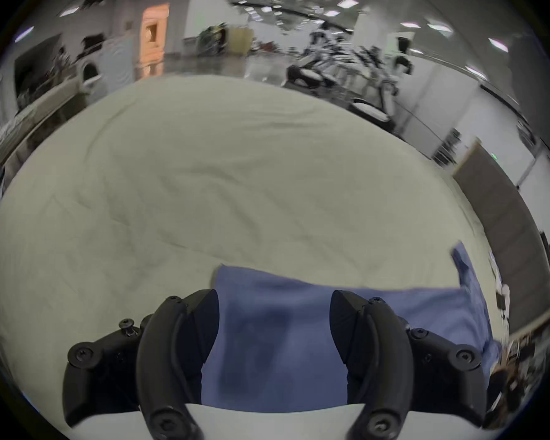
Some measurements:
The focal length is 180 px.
Question: So how far away from us is the point at (255, 348) in this picture (centimeters)? Use a full sentence.
Answer: The depth of the point at (255, 348) is 11.4 cm.

Question: So how far away from us is the point at (151, 179) in this picture (centimeters)? Use a full sentence.
Answer: The depth of the point at (151, 179) is 18.5 cm.

Question: So how far away from us is the point at (183, 100) in this picture (centimeters)? Use a full sentence.
Answer: The depth of the point at (183, 100) is 34.4 cm.

Question: So how far away from us is the point at (253, 90) in this picture (centimeters)? Use a full sentence.
Answer: The depth of the point at (253, 90) is 49.0 cm.

Question: So how far away from us is the point at (260, 296) in this picture (centimeters)? Use a full sentence.
Answer: The depth of the point at (260, 296) is 14.0 cm.

Question: So how far away from us is the point at (307, 335) in this picture (centimeters)? Use a full sentence.
Answer: The depth of the point at (307, 335) is 12.6 cm.

Question: How far is the point at (128, 172) located from the point at (307, 335) (centimeters)? Use a full sentence.
Answer: The distance of the point at (128, 172) from the point at (307, 335) is about 28.3 cm.

